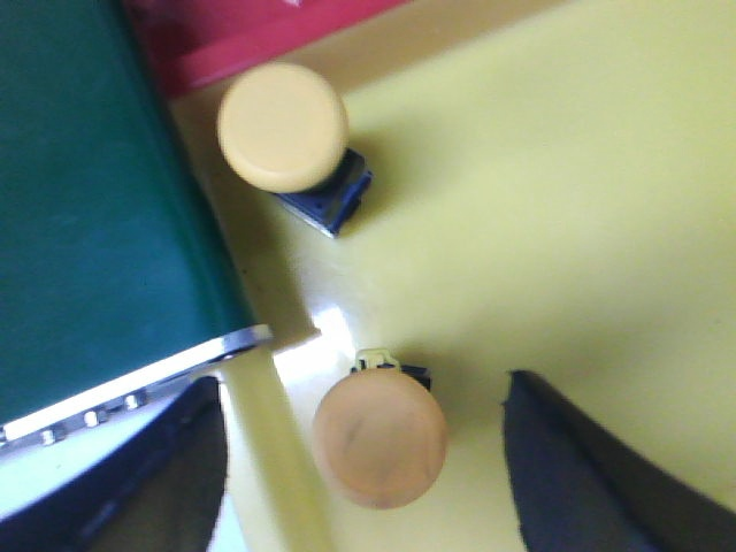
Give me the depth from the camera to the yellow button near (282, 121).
168 millimeters.
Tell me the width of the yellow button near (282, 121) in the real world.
39 millimeters.
